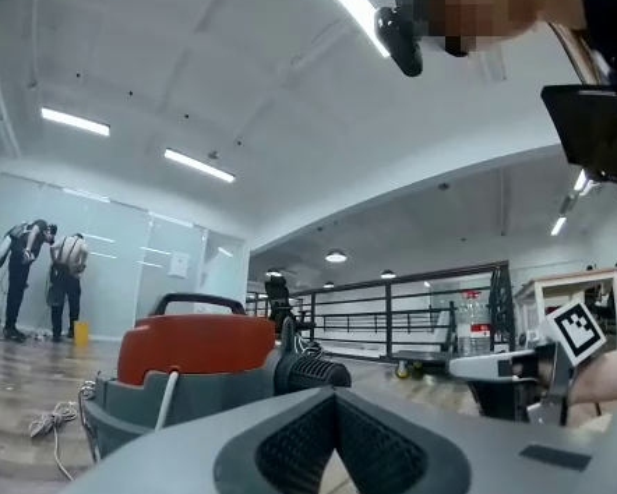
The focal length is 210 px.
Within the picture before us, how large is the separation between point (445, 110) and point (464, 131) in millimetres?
519

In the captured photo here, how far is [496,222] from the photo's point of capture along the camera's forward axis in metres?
5.150

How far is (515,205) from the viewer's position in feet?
14.037

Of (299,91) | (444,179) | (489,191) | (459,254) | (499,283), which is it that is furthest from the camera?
(459,254)

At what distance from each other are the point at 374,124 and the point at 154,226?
14.720 ft

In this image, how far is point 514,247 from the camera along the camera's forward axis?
5.102m

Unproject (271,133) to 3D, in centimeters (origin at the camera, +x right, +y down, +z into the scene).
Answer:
(-73.2, -219.4, 392.6)

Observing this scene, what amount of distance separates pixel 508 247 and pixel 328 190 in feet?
21.155

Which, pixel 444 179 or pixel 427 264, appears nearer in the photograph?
pixel 444 179

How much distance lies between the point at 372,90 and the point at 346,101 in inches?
17.67

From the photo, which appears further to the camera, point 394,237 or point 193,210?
point 394,237

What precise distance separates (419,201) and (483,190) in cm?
167.4

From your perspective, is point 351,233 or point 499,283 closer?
point 499,283

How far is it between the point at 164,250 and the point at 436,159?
4.848 meters

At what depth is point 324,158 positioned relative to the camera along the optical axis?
403.9cm

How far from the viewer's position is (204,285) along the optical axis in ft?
14.548

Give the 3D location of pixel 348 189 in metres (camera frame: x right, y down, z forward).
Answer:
(0.625, -0.945, 3.354)

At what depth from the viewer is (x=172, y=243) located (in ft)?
13.196

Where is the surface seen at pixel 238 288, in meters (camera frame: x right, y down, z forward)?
(-1.700, 0.953, 4.910)

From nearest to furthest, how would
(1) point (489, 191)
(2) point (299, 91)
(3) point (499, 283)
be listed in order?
1. (3) point (499, 283)
2. (2) point (299, 91)
3. (1) point (489, 191)

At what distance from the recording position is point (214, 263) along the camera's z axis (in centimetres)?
468.8

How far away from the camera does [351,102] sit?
3190mm

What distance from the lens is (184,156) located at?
10.622 feet
